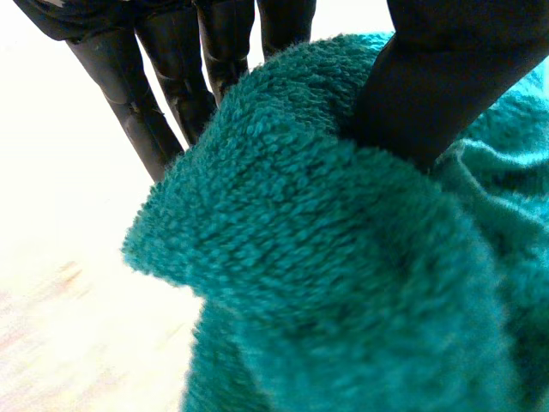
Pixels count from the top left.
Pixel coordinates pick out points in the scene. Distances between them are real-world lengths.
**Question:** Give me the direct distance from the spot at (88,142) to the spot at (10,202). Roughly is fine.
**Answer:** 5in

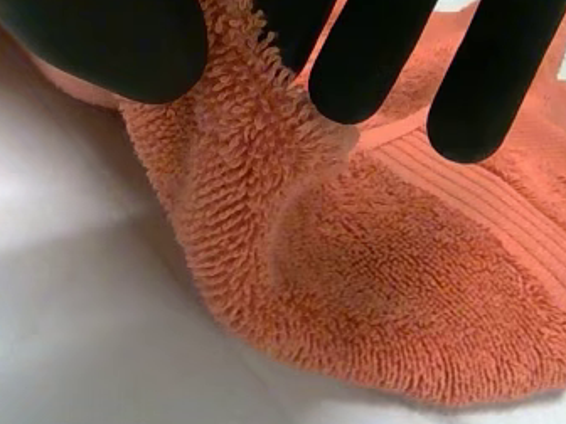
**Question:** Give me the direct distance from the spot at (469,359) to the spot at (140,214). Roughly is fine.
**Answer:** 4in

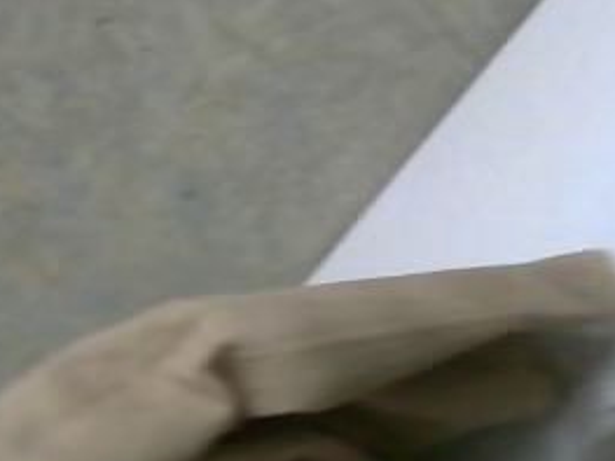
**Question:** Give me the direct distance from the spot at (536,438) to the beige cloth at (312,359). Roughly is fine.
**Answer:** 5in

